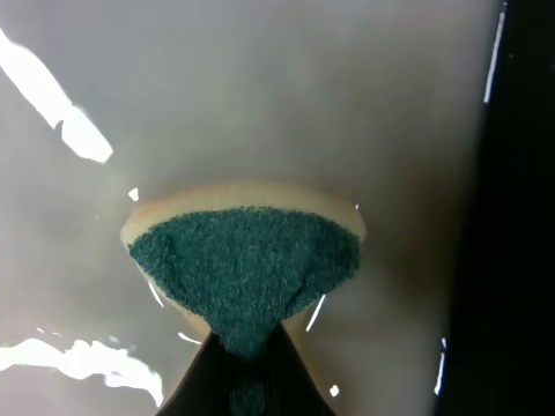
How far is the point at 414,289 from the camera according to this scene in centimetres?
11.2

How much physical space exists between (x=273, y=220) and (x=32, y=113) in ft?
0.22

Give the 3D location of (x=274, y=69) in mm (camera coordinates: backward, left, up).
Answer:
(-95, 1, 35)

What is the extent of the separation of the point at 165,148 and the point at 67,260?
41 mm

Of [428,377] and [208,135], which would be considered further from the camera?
[428,377]

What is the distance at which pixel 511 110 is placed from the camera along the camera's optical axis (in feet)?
0.31

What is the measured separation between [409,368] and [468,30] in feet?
0.32

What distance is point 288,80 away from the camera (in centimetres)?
9.6

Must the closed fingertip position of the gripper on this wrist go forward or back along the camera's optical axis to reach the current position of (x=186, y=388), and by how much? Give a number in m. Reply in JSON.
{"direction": "back", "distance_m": 0.033}

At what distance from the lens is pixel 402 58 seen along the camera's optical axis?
9.9 cm

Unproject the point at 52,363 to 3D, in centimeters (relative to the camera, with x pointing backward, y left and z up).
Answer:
(-10.3, 6.5, -4.5)

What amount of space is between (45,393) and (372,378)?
0.10 meters

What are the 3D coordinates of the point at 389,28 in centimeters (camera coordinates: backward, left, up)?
(-9.7, -2.8, 4.6)

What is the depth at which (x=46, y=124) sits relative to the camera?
91 mm

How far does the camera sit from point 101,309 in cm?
10.2

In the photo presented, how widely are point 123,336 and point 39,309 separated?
24 mm

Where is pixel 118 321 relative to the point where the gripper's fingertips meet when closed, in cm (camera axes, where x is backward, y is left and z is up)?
(-0.8, 3.7, 0.2)

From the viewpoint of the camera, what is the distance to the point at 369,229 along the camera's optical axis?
10.7 cm

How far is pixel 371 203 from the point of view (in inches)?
4.15

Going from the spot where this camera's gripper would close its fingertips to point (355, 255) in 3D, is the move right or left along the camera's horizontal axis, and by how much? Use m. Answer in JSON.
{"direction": "right", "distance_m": 0.029}

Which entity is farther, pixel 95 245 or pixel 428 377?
pixel 428 377

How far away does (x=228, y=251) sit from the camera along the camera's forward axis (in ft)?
0.30

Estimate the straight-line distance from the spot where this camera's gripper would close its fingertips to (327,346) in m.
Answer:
0.03

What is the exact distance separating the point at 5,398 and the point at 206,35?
0.384ft
